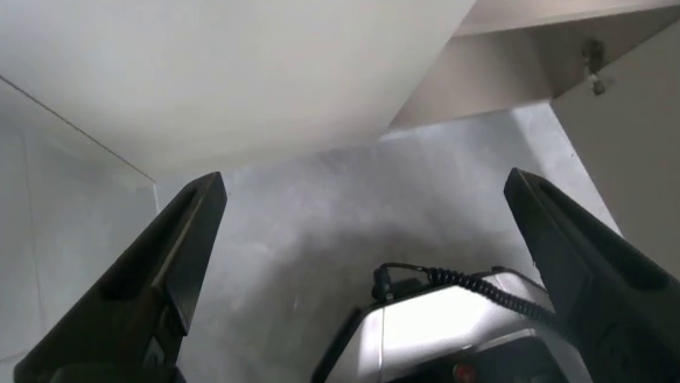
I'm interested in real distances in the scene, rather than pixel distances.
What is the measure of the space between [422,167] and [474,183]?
0.124 metres

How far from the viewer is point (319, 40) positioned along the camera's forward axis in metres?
0.350

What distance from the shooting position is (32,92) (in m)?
0.313

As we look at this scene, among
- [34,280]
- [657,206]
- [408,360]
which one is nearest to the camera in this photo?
[34,280]

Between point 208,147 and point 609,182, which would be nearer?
point 208,147

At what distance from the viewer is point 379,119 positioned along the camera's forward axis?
608mm

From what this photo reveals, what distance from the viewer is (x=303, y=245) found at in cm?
77.5

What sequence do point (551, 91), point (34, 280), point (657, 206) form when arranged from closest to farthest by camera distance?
point (34, 280) → point (657, 206) → point (551, 91)

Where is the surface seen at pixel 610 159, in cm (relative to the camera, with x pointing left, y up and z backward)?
(-51.0, 6.0, -72.2)

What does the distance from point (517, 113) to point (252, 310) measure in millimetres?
746

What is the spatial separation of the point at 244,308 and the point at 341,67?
0.516 m

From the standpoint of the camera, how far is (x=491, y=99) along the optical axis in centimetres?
77.5

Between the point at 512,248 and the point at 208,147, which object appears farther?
the point at 512,248

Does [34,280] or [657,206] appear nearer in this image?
[34,280]

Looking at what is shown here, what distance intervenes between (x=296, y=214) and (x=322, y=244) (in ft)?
0.266

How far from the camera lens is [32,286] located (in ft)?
1.156

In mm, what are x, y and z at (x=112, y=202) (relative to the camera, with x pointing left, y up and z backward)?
(332, -16, -555)

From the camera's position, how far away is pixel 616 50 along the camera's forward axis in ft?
2.130

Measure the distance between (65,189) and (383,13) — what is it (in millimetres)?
399

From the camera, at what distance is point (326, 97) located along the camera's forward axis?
476 millimetres

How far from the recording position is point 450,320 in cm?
53.8

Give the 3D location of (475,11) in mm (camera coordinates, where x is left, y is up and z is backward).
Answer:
(-157, 210, -451)

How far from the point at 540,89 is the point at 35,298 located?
0.884 meters
